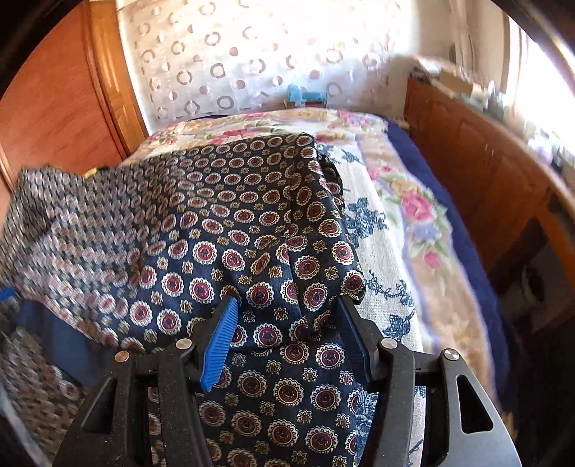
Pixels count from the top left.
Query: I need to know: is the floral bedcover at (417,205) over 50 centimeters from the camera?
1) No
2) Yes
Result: 1) No
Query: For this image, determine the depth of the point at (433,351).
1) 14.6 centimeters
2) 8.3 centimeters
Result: 1) 14.6 centimeters
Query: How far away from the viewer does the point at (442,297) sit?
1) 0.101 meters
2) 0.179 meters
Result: 2) 0.179 meters
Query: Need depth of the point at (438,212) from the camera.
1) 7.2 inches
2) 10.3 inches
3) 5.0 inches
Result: 2) 10.3 inches
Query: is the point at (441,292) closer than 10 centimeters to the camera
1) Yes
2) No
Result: 2) No
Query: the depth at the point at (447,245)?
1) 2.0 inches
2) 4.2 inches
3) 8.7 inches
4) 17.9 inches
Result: 3) 8.7 inches
